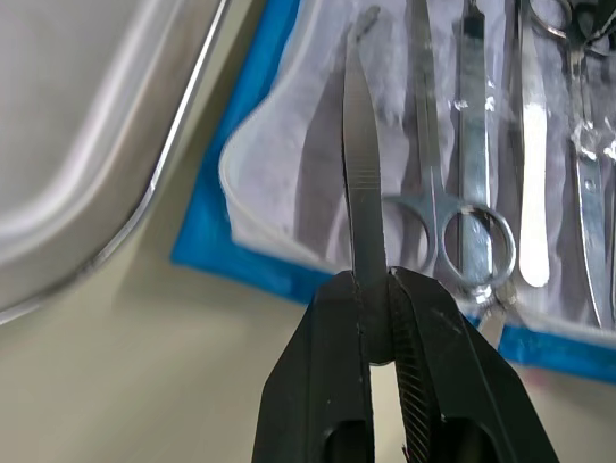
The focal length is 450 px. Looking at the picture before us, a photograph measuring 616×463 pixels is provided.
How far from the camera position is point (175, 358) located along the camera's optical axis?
11.8cm

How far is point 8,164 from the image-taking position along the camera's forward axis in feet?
0.43

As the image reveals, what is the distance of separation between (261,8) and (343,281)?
11.2 centimetres

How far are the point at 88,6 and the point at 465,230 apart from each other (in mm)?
142

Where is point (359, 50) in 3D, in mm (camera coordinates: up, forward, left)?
(62, 153, -18)

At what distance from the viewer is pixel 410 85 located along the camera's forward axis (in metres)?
0.15

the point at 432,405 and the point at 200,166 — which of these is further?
the point at 200,166

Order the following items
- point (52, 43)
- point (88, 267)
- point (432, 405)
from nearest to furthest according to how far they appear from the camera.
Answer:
point (432, 405), point (88, 267), point (52, 43)

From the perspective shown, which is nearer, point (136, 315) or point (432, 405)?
point (432, 405)

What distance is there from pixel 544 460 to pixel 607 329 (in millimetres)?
104

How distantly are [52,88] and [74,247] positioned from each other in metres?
0.06

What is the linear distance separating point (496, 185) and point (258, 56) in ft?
0.29

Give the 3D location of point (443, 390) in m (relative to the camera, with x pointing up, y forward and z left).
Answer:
(-0.022, 0.061, -0.019)

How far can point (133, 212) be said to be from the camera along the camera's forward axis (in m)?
0.13

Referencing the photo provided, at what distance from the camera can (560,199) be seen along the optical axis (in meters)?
0.15

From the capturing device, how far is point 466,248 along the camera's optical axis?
136mm

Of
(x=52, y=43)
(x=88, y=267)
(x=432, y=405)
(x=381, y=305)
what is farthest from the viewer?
(x=52, y=43)

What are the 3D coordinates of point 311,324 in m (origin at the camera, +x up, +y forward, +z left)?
(-0.016, 0.076, -0.001)

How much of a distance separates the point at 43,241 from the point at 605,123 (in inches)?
7.42

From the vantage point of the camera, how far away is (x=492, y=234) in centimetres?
13.8

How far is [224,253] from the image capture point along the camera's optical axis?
123 millimetres

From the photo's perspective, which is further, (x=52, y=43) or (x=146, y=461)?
(x=52, y=43)

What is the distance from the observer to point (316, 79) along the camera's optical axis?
0.15 meters
